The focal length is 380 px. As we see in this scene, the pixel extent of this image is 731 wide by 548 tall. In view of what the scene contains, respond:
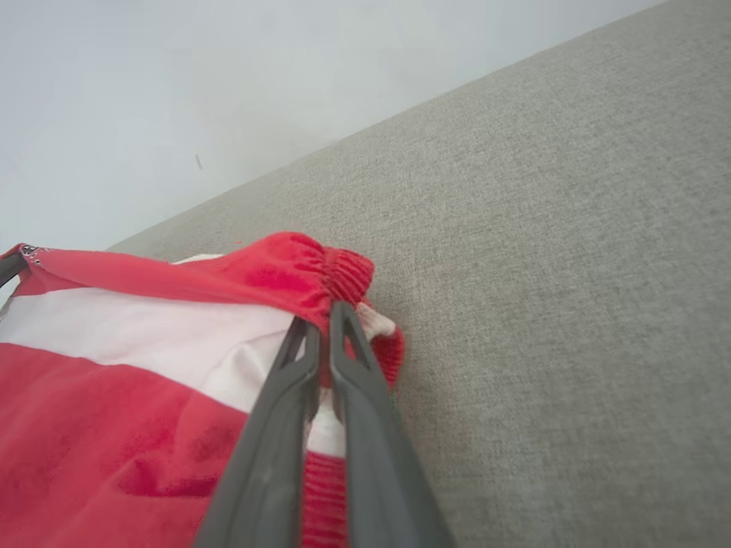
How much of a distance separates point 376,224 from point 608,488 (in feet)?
0.43

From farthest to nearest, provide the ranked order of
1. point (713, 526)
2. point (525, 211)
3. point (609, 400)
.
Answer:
1. point (525, 211)
2. point (609, 400)
3. point (713, 526)

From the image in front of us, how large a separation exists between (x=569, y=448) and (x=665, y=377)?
0.03 meters

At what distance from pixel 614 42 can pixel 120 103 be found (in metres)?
0.48

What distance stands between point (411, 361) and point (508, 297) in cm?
3.8

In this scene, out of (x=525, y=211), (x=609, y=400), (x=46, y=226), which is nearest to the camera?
(x=609, y=400)

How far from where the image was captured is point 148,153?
45.9 centimetres

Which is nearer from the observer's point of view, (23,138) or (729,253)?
(729,253)

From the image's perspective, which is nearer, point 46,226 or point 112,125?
point 112,125

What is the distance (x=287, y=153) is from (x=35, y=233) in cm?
46.2

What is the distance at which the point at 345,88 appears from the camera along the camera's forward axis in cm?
39.8

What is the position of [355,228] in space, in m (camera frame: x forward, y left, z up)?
(0.190, 0.005, 0.023)

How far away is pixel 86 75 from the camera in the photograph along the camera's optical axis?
394mm

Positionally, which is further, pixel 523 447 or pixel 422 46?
pixel 422 46

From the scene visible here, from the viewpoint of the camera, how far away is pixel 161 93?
407mm

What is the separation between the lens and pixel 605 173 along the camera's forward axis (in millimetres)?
145

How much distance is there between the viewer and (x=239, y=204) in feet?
0.93

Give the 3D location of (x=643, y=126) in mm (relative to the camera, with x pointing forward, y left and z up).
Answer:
(155, -111, 59)

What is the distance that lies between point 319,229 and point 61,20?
41.1cm

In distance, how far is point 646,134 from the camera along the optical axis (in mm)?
151

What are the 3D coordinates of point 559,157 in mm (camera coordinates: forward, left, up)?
(162, -81, 49)

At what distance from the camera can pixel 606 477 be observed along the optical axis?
0.09 m

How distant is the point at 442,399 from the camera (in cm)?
11.4
